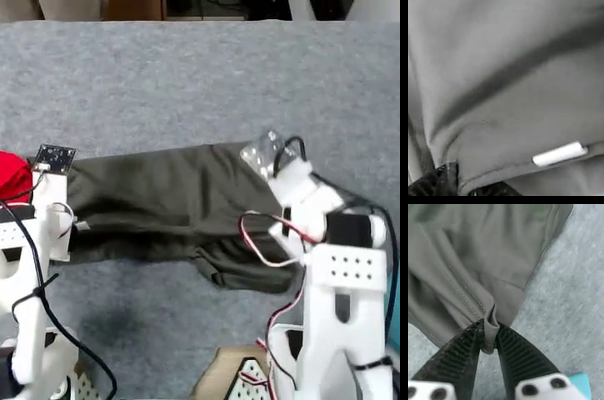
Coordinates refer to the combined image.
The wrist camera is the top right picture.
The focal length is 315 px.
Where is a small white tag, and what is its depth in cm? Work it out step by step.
Pixel: (559, 155)
Edges: (534, 163), (585, 146)
Size in the image = sqrt((585 - 534)**2 + (163 - 146)**2) = 54 px
True size ~ 2.3 cm
Distance from the camera = focal length * true size / size in the image = 315 * 2.3 / 54 = 13.4 cm
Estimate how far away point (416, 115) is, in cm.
15.1
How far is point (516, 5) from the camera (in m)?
0.133
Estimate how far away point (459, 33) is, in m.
0.138
